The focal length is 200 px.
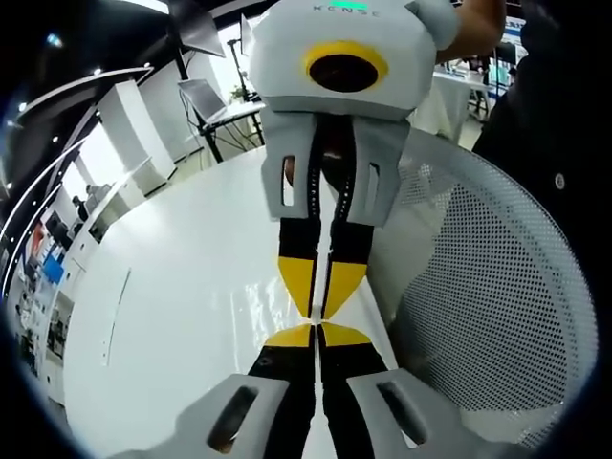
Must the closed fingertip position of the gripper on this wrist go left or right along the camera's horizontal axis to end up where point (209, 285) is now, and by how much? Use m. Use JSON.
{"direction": "left", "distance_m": 0.171}

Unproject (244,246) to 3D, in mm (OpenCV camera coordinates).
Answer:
(-120, 29, 350)

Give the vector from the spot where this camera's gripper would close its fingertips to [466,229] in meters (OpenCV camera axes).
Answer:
(0.147, -0.051, 0.023)

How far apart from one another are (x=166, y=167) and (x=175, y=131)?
3.090 feet

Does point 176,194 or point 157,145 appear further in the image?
point 157,145

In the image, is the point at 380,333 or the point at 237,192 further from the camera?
the point at 237,192

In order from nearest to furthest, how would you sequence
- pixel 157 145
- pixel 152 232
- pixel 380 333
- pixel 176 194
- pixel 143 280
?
1. pixel 380 333
2. pixel 143 280
3. pixel 152 232
4. pixel 176 194
5. pixel 157 145

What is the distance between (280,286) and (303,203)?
192 mm

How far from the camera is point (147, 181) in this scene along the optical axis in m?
3.133

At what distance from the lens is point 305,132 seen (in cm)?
9.5

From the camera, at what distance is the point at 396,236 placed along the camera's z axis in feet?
0.786

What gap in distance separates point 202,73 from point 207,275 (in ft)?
15.381

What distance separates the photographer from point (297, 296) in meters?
0.134

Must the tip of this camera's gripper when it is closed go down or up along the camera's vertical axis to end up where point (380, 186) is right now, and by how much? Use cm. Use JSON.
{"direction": "up", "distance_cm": 7.4}

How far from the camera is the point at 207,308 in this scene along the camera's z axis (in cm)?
27.4

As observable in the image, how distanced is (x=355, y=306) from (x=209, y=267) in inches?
10.33

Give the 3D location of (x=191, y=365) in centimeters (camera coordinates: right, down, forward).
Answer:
(-17.5, 19.8, 20.6)

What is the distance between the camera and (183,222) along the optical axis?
1.556 feet

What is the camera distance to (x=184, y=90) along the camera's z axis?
0.539m

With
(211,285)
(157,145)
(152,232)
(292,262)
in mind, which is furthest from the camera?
(157,145)

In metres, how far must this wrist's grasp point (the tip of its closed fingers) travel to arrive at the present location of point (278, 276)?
0.171

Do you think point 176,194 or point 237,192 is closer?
point 237,192

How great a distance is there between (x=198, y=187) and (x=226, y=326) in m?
0.521

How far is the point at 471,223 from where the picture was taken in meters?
0.141

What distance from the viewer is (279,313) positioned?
0.248m

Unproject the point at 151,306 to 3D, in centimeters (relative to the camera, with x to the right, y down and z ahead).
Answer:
(-32.9, 15.8, 29.7)

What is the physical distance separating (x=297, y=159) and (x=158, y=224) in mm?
647
